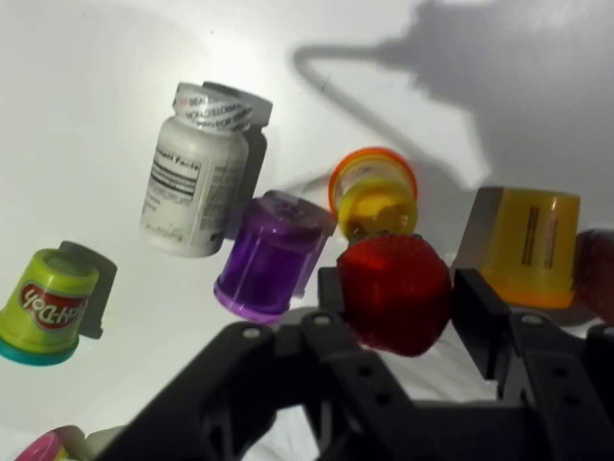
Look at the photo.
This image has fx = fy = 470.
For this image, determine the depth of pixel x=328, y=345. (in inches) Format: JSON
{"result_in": 4.5}
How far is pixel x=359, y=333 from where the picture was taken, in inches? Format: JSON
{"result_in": 6.4}
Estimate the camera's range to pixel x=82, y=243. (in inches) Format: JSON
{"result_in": 11.9}
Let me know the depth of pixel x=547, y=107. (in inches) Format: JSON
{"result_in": 10.0}
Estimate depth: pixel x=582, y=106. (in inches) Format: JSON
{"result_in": 9.9}
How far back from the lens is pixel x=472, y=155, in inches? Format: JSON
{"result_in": 10.4}
